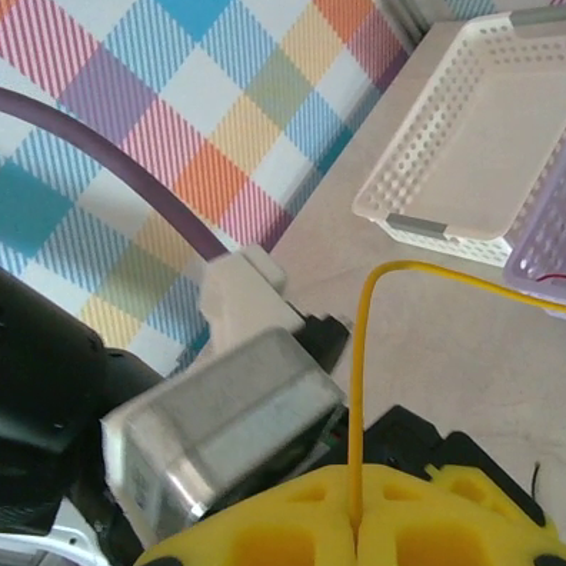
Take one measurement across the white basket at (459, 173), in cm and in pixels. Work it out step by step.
Physical span ≈ 29.4 cm
Edges: (422, 247), (538, 9)
Apparent span = √((538 − 422)² + (247 − 9)²) = 265 px
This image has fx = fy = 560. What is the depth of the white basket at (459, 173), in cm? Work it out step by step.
Depth = focal length × physical span / apparent span = 560 × 29.4 / 265 = 62.1 cm
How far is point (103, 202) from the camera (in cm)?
71.9
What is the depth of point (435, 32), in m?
0.886
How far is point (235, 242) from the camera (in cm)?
85.7
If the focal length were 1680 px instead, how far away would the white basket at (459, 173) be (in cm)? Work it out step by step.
Depth = focal length × physical span / apparent span = 1680 × 29.4 / 265 = 186.4 cm
